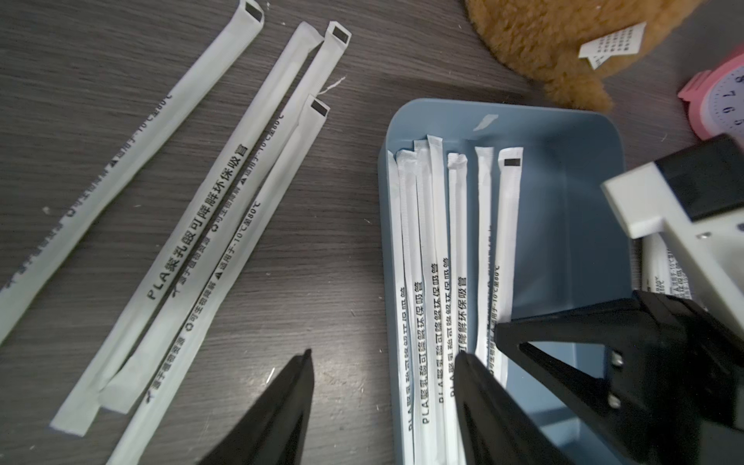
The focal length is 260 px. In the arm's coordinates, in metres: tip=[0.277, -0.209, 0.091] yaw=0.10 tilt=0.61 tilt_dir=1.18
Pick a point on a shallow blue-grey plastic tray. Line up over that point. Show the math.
Shallow blue-grey plastic tray: at (572, 270)
Going straight down, the gripper lands at: (340, 315)
Error right in the picture ~ 0.190 m
Error up in the picture ~ 0.021 m
Picture right, in the arm's axes = (cos(yaw), sin(yaw)) = (cos(0.10), sin(0.10)) = (0.995, 0.100)
Picture up, in the arm's axes = (-sin(yaw), cos(yaw)) = (-0.100, 0.995)
Move = error right * picture right + error up * picture up = 0.190 * (0.995, 0.100) + 0.021 * (-0.100, 0.995) = (0.187, 0.040) m
New position = tip + move = (0.277, -0.209) + (0.187, 0.040) = (0.464, -0.169) m
Distance to move = sqrt(0.187**2 + 0.040**2) = 0.191 m
Lined up to begin with (within 0.02 m)? 0.191 >= 0.02, so no
